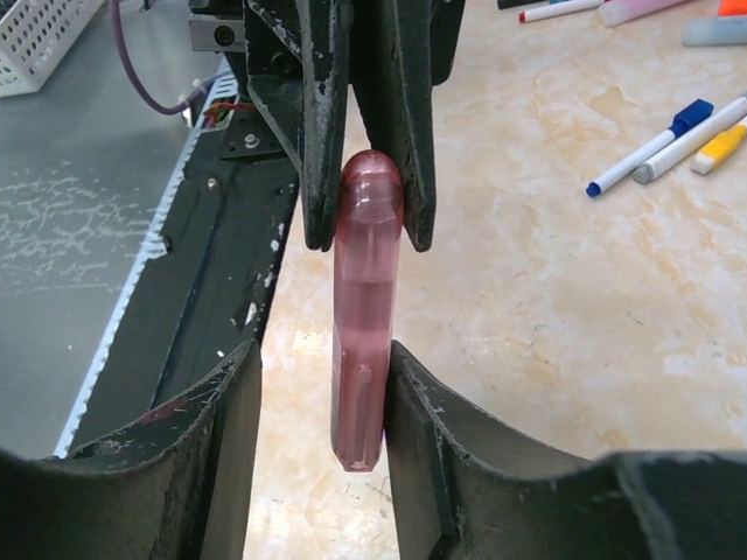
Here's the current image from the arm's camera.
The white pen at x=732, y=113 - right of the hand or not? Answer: Yes.
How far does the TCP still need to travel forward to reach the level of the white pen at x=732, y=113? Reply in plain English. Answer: The gripper's remaining advance to be level with the white pen at x=732, y=113 is 21.9 cm.
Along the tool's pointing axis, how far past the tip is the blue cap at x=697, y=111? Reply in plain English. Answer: Looking down the gripper's axis, the fingertips are behind the blue cap at x=697, y=111 by 22.5 cm.
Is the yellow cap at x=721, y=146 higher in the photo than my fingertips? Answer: Yes.
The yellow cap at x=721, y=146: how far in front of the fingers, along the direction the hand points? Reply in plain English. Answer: Measured along the approach axis, the fingertips are short of the yellow cap at x=721, y=146 by 19.1 cm.
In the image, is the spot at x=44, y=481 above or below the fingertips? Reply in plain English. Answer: In the image, the spot at x=44, y=481 is below the fingertips.
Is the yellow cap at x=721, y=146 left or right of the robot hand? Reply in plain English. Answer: To reach the yellow cap at x=721, y=146, the hand has to go right.
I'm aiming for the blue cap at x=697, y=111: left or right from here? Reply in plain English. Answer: To bring the tool in line with the blue cap at x=697, y=111, nudge it right.
